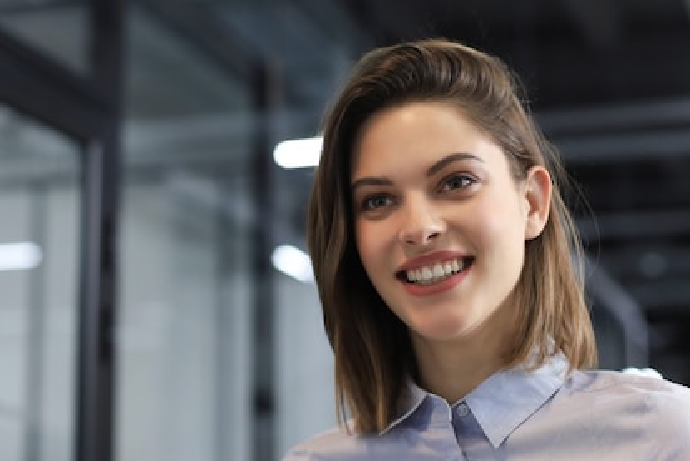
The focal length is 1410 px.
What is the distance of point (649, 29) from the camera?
24.5 feet

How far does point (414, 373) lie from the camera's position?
4.53 ft

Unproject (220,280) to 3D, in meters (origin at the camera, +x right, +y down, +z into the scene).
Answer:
(-0.40, 0.16, 4.55)

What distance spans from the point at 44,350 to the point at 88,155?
533mm

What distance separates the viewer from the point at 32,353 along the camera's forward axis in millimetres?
3358

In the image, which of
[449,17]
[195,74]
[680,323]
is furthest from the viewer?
[680,323]

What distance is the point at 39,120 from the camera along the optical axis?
3397 mm

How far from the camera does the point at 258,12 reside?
4.90 metres

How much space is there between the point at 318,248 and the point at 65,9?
2.50 m

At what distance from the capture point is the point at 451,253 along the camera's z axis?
1.23 meters

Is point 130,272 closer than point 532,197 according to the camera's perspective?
No

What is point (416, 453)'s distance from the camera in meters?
1.31

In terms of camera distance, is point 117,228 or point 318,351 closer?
point 117,228

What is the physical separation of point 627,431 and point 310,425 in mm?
3953

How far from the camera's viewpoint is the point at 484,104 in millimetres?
1309

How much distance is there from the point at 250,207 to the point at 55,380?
4.67 ft

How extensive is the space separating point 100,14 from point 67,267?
2.43ft

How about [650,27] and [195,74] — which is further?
[650,27]

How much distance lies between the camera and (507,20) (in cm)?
721

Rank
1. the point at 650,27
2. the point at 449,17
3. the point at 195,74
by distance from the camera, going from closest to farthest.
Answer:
1. the point at 449,17
2. the point at 195,74
3. the point at 650,27

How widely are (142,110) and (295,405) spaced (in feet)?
4.32

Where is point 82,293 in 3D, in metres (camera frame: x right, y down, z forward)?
(-0.67, 0.16, 3.59)

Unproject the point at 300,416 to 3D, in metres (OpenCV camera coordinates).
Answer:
(-0.16, 0.66, 4.99)
